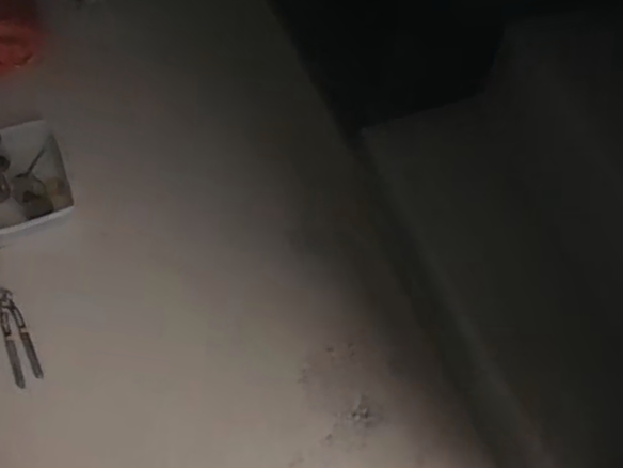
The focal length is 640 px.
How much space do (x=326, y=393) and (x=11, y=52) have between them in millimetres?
1186

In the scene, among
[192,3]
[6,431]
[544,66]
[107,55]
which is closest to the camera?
[6,431]

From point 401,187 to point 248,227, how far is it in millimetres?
382

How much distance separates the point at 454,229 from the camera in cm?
146.5

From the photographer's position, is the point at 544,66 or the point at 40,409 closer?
the point at 40,409

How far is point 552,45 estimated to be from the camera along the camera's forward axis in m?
1.449

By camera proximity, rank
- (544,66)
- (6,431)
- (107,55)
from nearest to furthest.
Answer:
1. (6,431)
2. (544,66)
3. (107,55)

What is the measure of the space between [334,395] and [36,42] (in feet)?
3.963

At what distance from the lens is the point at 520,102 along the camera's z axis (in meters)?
1.478

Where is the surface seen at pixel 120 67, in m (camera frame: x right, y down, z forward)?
(-0.532, -0.461, 1.732)

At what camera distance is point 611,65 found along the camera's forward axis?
1339 mm

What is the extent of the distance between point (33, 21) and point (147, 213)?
2.196ft

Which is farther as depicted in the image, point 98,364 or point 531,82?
point 531,82

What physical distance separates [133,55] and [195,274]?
719 millimetres

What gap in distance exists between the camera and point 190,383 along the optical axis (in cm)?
129.3

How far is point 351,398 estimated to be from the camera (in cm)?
125.8

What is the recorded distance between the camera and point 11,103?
5.104 feet

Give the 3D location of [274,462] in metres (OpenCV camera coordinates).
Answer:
(-0.069, 0.417, 1.178)

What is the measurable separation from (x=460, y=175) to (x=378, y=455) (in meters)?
0.659

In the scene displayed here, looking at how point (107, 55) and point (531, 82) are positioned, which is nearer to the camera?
point (531, 82)

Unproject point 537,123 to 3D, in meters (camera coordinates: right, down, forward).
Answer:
(0.491, -0.242, 1.436)

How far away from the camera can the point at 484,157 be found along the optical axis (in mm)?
1489

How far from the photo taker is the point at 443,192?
1.513 meters
